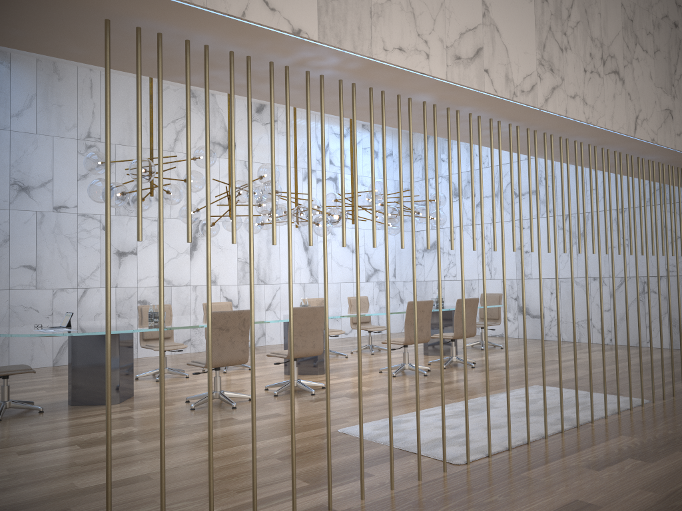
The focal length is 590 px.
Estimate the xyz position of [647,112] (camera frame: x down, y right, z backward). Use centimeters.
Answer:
(-132, 282, -544)

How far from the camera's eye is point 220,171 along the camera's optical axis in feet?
37.9

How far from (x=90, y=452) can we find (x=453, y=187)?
10.9 meters

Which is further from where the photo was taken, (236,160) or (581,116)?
(236,160)

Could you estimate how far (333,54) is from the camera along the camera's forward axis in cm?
321

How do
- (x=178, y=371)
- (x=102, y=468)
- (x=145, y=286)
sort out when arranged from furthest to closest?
1. (x=145, y=286)
2. (x=178, y=371)
3. (x=102, y=468)

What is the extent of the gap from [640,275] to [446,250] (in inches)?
178

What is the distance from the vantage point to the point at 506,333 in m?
4.37

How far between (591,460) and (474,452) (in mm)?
784

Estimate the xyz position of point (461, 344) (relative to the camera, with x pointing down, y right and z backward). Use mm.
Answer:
(1733, 2326, -11427)

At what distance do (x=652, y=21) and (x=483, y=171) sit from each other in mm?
7628

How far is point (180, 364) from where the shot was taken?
9394 mm

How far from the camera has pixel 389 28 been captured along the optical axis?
11.0 ft

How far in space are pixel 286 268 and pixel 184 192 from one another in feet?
8.82

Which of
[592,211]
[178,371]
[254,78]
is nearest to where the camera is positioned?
[254,78]

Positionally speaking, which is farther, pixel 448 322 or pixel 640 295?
pixel 640 295

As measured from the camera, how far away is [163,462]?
2685 millimetres

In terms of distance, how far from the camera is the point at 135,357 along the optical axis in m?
10.3

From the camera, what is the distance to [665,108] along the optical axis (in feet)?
18.7

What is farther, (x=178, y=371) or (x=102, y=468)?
(x=178, y=371)

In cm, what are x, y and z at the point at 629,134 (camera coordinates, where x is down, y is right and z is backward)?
(-107, 254, -520)

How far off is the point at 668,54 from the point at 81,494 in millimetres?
6300

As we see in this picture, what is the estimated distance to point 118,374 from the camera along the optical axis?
639 centimetres
